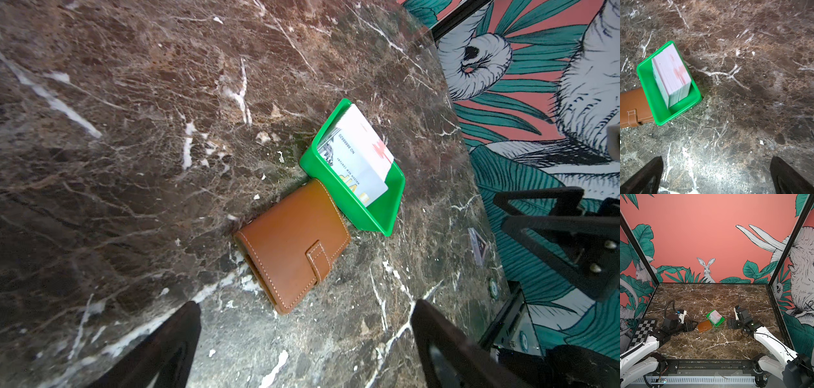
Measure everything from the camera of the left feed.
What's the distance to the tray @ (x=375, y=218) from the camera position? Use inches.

Somewhere near 10.0 in.

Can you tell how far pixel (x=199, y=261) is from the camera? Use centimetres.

Approximately 16.6 cm.

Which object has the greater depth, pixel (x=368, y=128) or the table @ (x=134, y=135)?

Pixel (x=368, y=128) is further.

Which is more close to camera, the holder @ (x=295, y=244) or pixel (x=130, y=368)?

Pixel (x=130, y=368) is closest.

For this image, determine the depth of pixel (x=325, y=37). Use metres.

Approximately 0.325 m.

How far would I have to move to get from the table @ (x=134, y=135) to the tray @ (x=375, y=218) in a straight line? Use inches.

About 9.4 in.

